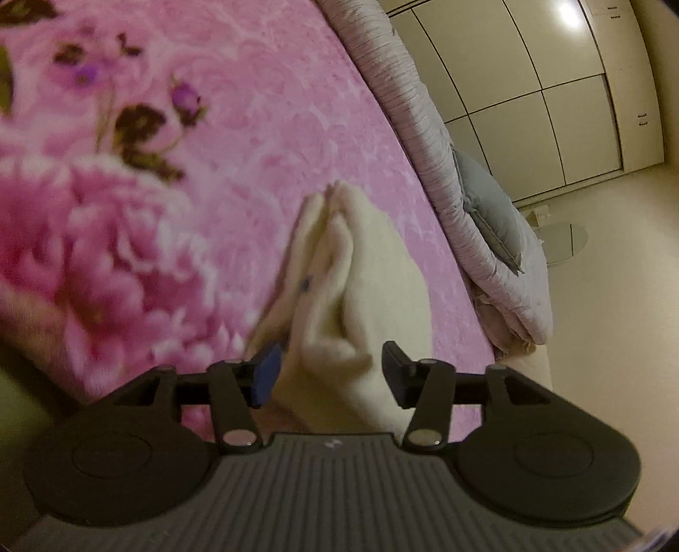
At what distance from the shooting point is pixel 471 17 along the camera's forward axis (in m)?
1.43

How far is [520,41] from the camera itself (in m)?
1.42

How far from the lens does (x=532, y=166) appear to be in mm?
2028

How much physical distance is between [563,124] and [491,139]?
24.61 inches

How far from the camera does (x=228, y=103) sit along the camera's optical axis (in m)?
0.26

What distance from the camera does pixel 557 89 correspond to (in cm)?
153.6

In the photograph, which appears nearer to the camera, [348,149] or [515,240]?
[348,149]

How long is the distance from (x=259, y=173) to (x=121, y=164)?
14.1 centimetres

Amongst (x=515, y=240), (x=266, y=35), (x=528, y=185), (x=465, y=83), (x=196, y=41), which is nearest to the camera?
(x=196, y=41)

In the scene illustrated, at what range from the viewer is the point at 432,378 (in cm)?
8.9

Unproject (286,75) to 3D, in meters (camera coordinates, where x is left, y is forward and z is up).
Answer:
(0.064, 0.386, 0.277)

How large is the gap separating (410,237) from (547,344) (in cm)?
138.1

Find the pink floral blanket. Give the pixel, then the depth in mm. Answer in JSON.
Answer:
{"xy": [255, 106], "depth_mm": 297}

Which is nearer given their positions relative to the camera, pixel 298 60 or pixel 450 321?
pixel 298 60

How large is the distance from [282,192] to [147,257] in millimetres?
167

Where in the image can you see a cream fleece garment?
[365,272]

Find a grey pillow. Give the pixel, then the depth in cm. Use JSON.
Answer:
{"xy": [492, 212], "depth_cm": 99.1}

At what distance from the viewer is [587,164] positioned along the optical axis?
1821 millimetres

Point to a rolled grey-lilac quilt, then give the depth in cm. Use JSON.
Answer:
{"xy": [429, 140], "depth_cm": 80.5}

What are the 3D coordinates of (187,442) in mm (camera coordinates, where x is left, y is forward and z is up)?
(31, 55, -36)

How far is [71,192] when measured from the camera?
0.12m
